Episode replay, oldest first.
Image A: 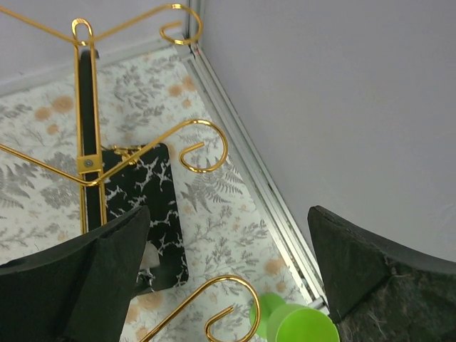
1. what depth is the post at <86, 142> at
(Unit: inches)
about 9.7 in
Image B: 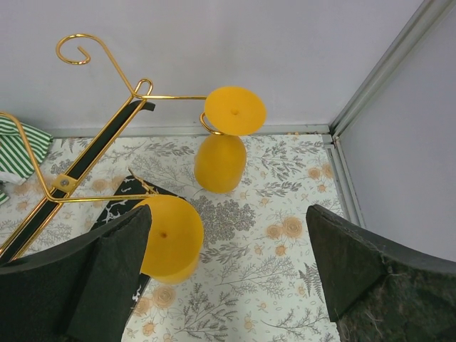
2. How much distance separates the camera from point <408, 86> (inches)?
about 19.5 in
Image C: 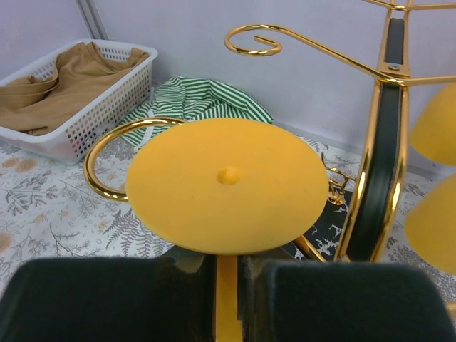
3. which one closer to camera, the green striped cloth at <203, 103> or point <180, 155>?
point <180, 155>
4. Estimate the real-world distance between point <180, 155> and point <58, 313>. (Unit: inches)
about 3.3 in
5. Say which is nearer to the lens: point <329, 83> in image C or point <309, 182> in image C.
point <309, 182> in image C
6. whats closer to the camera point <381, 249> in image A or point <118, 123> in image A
point <381, 249> in image A
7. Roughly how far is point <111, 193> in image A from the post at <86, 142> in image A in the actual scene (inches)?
about 10.5 in
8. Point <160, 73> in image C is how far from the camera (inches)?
about 28.6 in
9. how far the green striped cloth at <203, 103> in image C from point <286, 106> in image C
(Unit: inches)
about 7.2 in
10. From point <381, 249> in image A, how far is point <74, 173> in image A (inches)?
about 21.4 in
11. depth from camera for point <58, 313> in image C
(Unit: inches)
about 1.2 in
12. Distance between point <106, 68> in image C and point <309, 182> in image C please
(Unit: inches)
about 28.4 in
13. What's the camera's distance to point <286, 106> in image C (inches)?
about 23.0 in
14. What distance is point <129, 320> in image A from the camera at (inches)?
about 18.1 in
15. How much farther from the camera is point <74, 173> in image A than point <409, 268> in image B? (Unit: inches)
17.6 in
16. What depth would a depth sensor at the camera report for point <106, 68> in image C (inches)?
about 26.8 in
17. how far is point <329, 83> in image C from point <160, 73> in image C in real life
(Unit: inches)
about 17.2 in
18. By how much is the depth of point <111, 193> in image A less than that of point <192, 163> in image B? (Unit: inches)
4.6 in
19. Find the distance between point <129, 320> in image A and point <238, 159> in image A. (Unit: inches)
about 13.7 in
